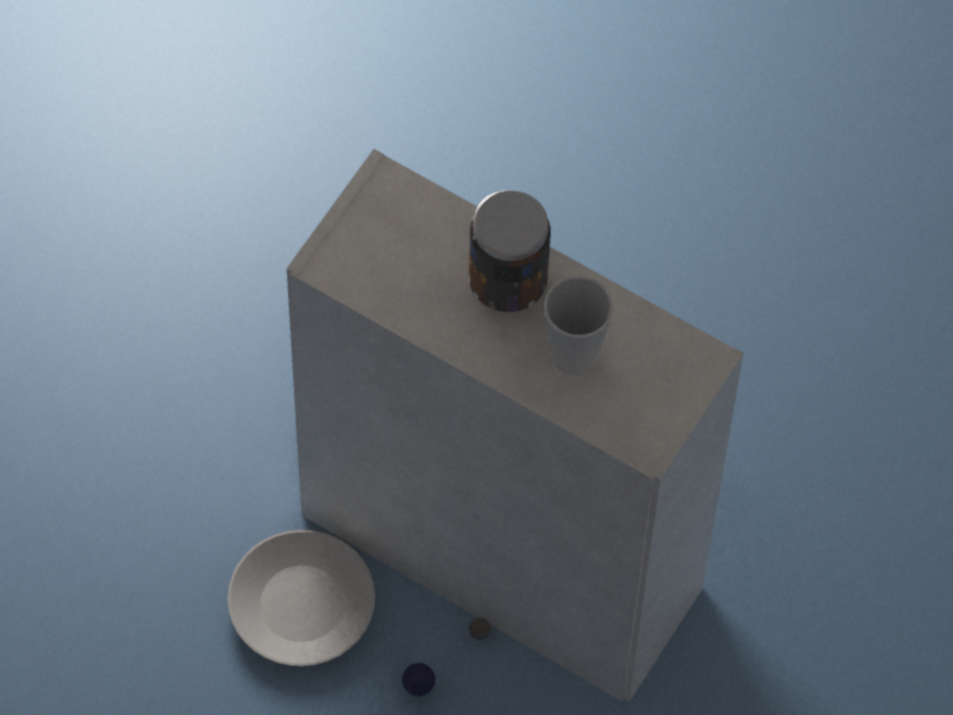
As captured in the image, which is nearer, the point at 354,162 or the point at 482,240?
the point at 482,240

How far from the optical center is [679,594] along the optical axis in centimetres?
454.6

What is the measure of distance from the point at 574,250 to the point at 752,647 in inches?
22.63

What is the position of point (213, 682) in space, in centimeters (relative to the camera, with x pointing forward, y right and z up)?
(461.9, -31.2, -38.7)

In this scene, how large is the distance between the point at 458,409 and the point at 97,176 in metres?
0.913

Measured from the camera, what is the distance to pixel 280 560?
468.1 cm

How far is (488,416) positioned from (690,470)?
0.226 metres

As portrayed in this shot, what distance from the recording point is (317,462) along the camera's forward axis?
14.911ft

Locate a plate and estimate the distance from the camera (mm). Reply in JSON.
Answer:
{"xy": [301, 597], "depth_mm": 4665}

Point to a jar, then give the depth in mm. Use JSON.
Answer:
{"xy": [509, 251], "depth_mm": 4014}

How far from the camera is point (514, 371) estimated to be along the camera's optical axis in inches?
161.30

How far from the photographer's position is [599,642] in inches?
177.29

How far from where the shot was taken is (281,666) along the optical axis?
4.629 meters

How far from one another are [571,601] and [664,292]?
561mm

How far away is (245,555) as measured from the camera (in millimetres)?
4666

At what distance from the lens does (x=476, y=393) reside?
4.123 meters

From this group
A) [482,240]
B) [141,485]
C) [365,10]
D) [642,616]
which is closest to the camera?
[482,240]

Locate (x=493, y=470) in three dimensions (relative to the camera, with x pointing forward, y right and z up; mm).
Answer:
(4265, 19, -124)

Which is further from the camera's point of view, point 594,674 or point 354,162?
point 354,162
